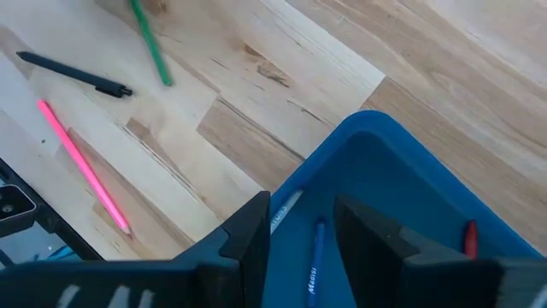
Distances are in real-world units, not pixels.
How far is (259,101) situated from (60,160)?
0.760 ft

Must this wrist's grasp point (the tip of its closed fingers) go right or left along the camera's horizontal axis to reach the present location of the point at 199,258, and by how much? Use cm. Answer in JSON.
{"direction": "left", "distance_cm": 2.7}

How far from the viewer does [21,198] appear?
0.953ft

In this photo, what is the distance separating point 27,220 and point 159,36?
238 millimetres

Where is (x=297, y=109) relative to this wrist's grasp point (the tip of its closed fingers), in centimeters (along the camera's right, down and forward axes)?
(0.4, -5.5, 11.4)

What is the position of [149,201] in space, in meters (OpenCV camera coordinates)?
(-0.128, 0.045, 0.270)

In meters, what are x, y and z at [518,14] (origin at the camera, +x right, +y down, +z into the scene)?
(0.157, -0.093, 0.181)

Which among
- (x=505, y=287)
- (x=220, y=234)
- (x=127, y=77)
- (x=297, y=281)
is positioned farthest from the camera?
(x=127, y=77)

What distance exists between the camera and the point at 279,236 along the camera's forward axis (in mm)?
238

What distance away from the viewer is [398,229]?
2.88 inches

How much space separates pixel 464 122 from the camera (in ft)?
0.641

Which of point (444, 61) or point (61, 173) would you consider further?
point (61, 173)

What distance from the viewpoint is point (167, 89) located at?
0.823ft

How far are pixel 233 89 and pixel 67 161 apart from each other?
204 mm

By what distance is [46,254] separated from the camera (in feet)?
1.019

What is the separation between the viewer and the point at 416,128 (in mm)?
203

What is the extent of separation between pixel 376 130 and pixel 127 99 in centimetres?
22.7

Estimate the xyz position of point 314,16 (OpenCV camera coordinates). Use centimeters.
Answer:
(2.6, -10.6, 21.2)

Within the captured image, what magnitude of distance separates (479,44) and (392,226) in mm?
181

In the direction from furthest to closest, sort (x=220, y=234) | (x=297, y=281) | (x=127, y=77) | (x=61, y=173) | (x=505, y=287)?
(x=61, y=173) > (x=127, y=77) > (x=297, y=281) > (x=220, y=234) > (x=505, y=287)

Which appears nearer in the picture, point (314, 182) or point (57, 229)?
point (314, 182)

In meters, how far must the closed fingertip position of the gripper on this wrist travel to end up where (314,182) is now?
0.118

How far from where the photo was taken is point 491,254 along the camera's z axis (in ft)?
0.654

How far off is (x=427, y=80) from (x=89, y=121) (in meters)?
0.309

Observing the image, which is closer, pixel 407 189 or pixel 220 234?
pixel 220 234

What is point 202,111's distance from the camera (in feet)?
0.802

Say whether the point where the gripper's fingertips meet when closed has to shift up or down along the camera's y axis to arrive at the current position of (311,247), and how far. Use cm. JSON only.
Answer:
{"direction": "down", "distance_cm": 5.9}
